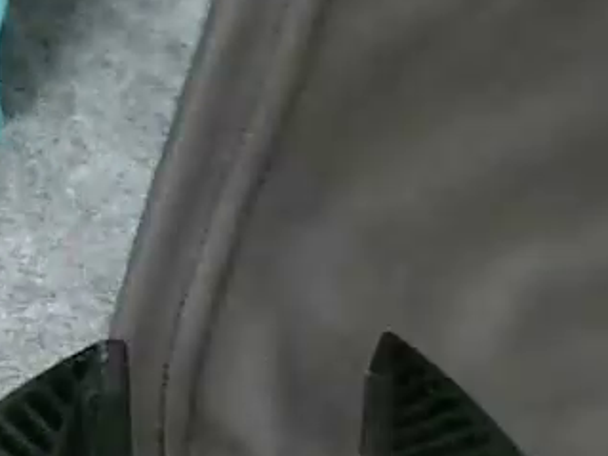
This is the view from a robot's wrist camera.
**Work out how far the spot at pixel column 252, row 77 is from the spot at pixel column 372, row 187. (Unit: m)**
0.033 m

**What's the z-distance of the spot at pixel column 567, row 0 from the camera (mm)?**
165 mm

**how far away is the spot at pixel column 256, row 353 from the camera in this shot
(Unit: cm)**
18.8 cm

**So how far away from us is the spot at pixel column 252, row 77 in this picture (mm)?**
162 mm

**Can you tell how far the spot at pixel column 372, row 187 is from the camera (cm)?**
17.5 cm

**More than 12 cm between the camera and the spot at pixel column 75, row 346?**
yes

